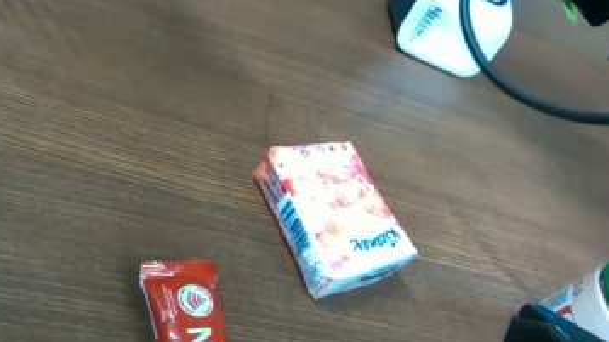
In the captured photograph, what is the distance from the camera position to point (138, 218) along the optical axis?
243 millimetres

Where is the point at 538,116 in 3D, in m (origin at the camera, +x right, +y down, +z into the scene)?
(0.210, -0.051, 0.534)

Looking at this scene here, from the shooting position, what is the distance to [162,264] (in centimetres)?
22.3

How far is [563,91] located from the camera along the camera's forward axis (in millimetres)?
609

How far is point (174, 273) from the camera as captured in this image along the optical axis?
0.222 metres

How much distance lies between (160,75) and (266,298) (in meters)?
0.144

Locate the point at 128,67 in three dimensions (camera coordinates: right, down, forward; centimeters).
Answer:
(-10.1, -6.0, 30.4)

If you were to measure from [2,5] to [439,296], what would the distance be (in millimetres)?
289

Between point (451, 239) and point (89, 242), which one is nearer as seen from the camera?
point (89, 242)

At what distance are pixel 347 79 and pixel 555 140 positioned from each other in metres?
0.217

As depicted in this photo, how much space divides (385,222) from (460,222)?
10.5 centimetres

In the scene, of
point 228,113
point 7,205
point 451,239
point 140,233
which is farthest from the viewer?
point 451,239

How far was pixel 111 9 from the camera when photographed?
330 mm

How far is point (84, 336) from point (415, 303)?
6.68 inches

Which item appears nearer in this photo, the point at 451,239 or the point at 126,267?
the point at 126,267

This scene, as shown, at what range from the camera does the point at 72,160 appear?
0.801 ft

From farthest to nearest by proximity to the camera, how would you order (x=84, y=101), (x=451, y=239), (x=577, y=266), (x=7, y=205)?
(x=577, y=266) → (x=451, y=239) → (x=84, y=101) → (x=7, y=205)

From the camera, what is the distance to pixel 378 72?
44.3 cm

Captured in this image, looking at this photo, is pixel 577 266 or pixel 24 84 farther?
pixel 577 266

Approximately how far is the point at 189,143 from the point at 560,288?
0.818 feet

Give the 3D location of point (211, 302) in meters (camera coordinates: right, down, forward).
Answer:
(-0.038, 0.052, 0.221)

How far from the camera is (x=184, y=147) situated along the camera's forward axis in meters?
0.286

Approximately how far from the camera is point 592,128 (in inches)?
22.68
